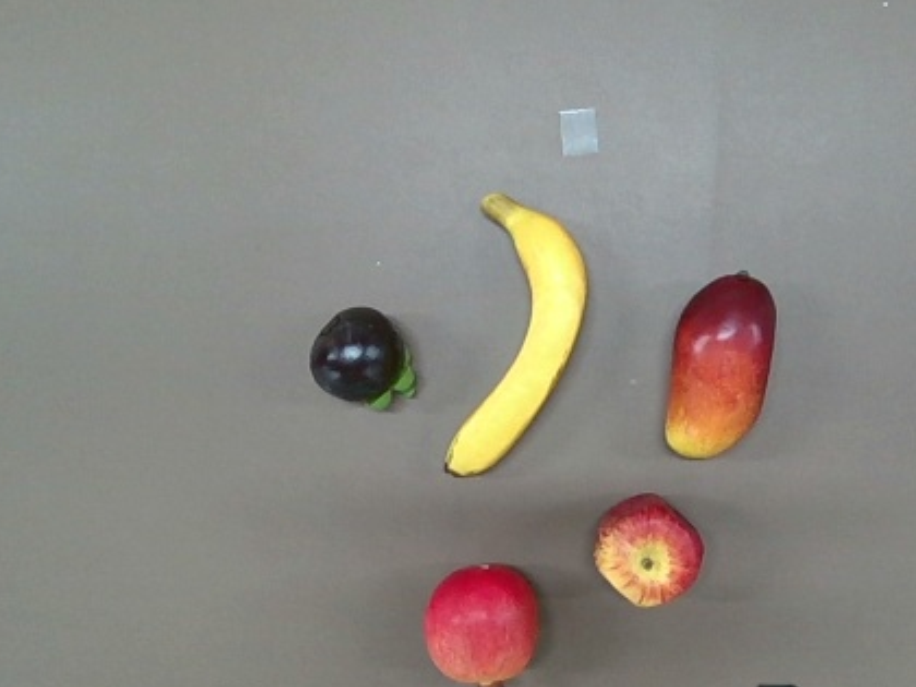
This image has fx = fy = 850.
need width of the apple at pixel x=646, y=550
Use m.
approximately 0.070 meters

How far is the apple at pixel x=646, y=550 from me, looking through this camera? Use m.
approximately 0.532 meters

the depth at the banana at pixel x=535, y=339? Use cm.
approximately 54.8 centimeters

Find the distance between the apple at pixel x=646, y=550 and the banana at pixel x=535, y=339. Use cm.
approximately 15.2 centimeters

